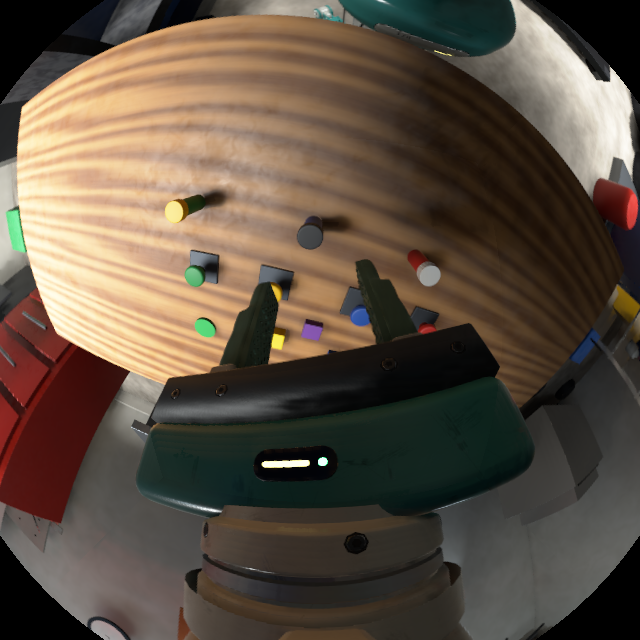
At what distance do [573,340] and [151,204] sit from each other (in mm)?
1266

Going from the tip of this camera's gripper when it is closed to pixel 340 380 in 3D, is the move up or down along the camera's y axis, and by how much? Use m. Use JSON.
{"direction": "down", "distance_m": 0.040}

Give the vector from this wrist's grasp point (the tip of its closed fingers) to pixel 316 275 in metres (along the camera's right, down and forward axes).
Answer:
(-0.003, -0.053, 0.248)

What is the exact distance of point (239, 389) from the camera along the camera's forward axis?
6.4 cm

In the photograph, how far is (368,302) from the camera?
0.108m

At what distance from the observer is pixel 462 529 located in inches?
78.29

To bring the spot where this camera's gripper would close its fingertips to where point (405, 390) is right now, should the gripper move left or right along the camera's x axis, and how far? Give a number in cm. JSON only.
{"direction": "right", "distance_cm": 2.4}

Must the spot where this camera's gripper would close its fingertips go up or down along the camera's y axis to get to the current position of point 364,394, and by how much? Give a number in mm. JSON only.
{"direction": "down", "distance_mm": 42}

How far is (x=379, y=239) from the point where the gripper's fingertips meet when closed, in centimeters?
25.0

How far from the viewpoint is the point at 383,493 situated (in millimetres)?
34

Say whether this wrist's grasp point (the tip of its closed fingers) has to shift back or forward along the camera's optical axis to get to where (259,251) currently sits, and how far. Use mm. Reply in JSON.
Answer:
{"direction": "forward", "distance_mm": 223}

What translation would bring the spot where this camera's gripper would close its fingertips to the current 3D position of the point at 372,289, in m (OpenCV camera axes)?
(0.029, 0.009, -0.039)

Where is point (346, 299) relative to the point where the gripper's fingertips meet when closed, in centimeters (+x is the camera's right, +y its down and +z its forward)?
(5.1, -1.3, 26.8)

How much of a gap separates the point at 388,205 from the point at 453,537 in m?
4.112

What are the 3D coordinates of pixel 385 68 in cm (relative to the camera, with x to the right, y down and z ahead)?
(9.4, -36.0, 18.1)

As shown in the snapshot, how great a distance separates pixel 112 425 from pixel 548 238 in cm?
403.5

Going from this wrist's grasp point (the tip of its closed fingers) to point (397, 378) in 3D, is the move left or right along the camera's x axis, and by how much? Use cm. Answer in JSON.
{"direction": "right", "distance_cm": 2.3}

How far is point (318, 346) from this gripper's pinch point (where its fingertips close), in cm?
35.8

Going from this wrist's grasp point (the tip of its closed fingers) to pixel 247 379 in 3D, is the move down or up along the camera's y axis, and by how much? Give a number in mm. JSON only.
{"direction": "down", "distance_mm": 42}

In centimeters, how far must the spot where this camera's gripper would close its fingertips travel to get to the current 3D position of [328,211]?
23.0
